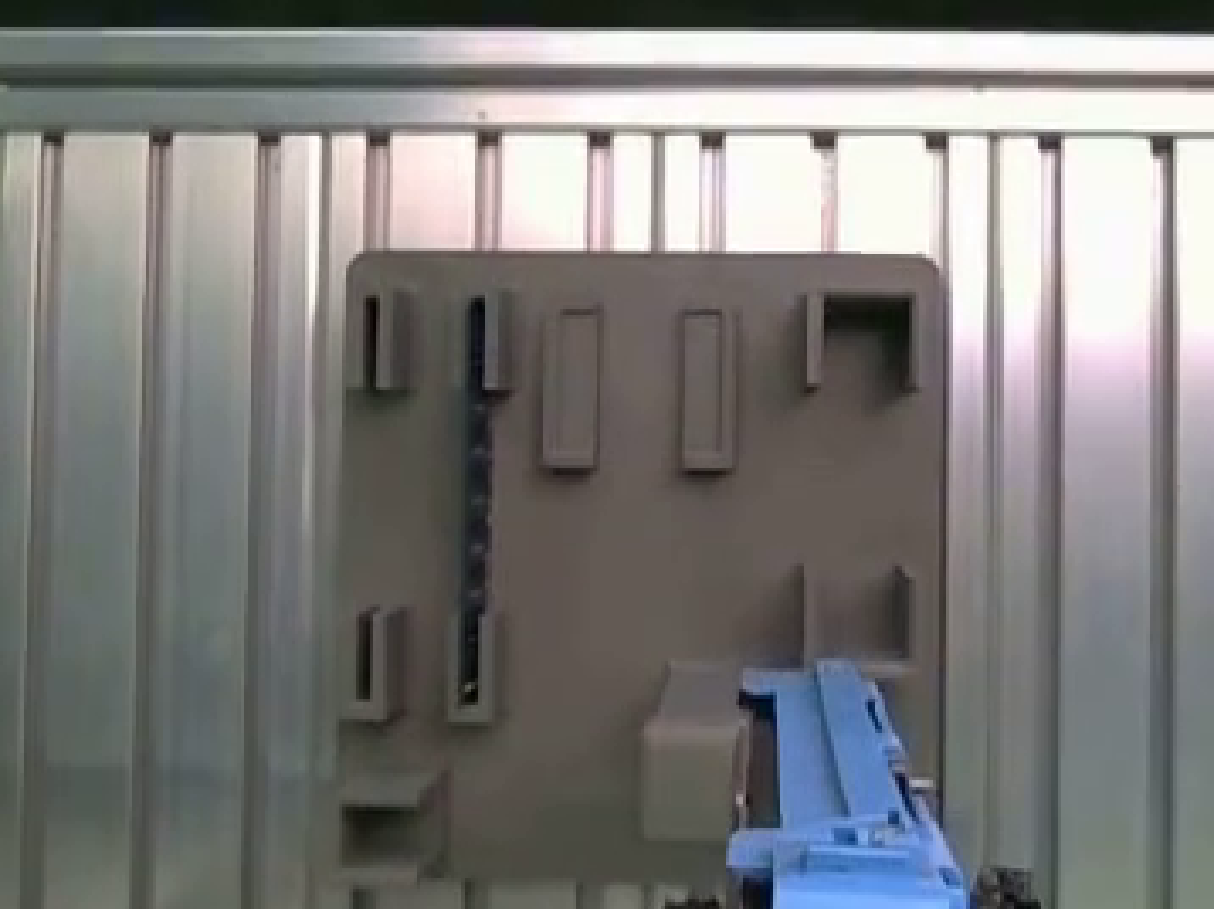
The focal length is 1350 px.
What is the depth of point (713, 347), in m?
0.454
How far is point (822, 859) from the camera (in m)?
0.145
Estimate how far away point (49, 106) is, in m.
0.475
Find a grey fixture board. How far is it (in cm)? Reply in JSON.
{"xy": [635, 479], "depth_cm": 45.7}
